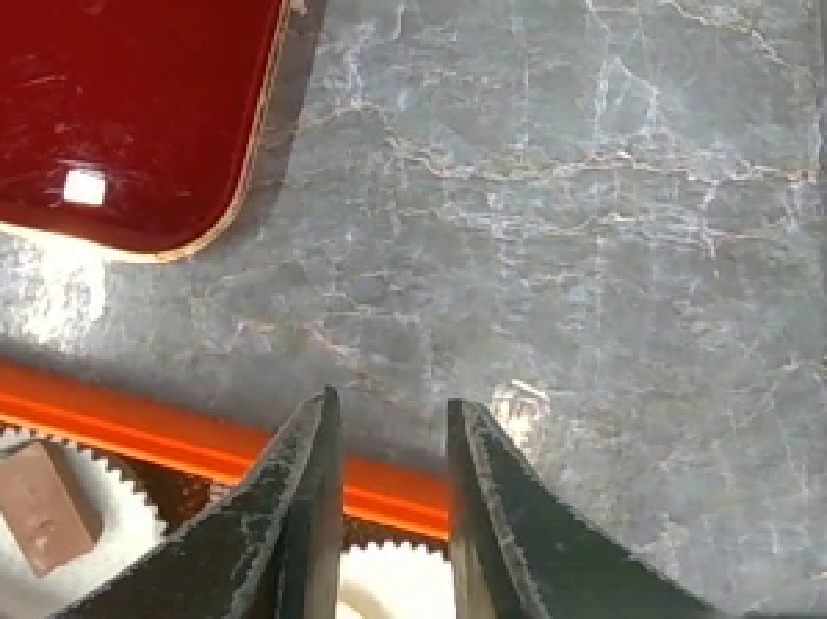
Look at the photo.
### Looking at this photo, what's the depth of the chocolate near <34, 484> (meters)? Return JSON.
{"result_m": 0.317}

### What's the actual width across the chocolate near <34, 484> (meters)? Return JSON.
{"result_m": 0.023}

### what's the real distance the red tray near <89, 37> to the chocolate near <34, 484>
Answer in meters. Return JSON.
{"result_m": 0.137}

### What's the span of the chocolate near <34, 484> along its longest direction (meters)? Return JSON.
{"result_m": 0.037}

